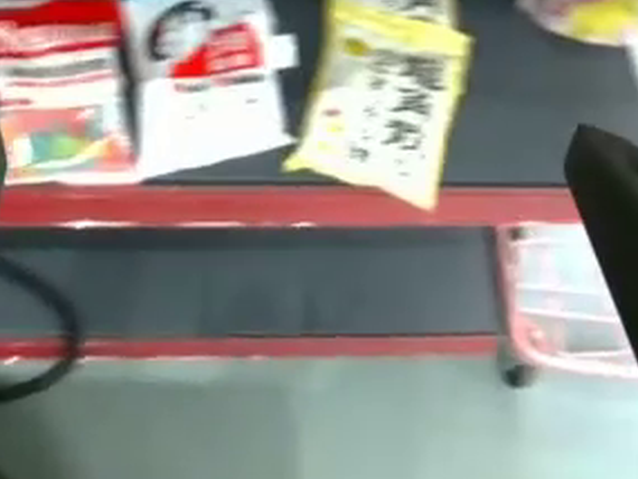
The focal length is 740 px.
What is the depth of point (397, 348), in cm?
102.9
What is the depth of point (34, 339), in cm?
96.3
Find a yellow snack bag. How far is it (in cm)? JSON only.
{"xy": [395, 59], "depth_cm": 69.2}
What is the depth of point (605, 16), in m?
0.722
